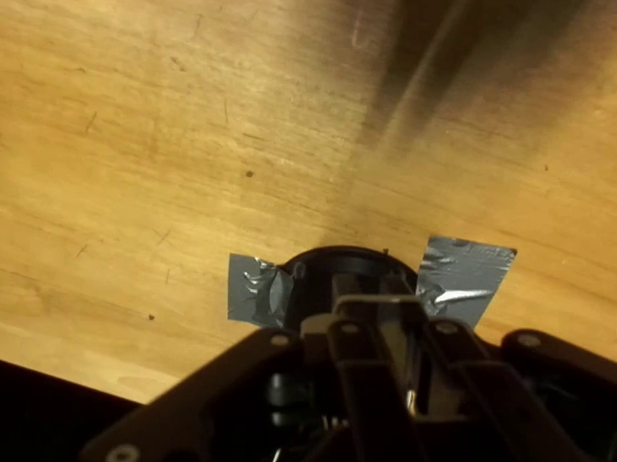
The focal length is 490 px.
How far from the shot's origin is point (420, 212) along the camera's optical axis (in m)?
0.27

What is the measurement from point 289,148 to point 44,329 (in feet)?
0.98

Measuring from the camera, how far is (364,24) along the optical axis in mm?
207

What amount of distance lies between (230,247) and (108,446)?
0.23 m

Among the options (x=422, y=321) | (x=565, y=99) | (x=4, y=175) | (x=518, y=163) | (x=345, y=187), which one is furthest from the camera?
(x=4, y=175)

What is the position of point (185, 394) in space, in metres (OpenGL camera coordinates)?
(-0.025, -0.033, -0.098)

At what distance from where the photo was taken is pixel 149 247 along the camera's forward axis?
32.2 cm

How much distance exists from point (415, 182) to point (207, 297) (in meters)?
0.17

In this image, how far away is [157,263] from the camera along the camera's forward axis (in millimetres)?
333

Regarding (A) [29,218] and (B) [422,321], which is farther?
(A) [29,218]

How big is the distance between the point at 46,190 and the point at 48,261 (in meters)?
0.07

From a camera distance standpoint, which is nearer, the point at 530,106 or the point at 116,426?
the point at 116,426

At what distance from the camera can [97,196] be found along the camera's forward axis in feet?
0.97

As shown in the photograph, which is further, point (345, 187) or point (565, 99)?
point (345, 187)

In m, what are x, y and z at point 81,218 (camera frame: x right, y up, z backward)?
(-0.147, 0.008, -0.312)

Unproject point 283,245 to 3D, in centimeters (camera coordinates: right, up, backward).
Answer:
(-1.6, -0.9, -30.2)

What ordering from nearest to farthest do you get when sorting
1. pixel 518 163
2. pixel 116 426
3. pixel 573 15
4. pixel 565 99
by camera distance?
1. pixel 116 426
2. pixel 573 15
3. pixel 565 99
4. pixel 518 163

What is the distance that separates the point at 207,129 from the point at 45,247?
0.17 metres

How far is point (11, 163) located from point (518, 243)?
29.6 centimetres

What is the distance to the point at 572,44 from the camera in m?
0.20

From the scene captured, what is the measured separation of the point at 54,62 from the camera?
0.24 m

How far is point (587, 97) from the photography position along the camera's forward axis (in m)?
0.21

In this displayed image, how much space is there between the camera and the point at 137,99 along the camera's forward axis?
0.25 m
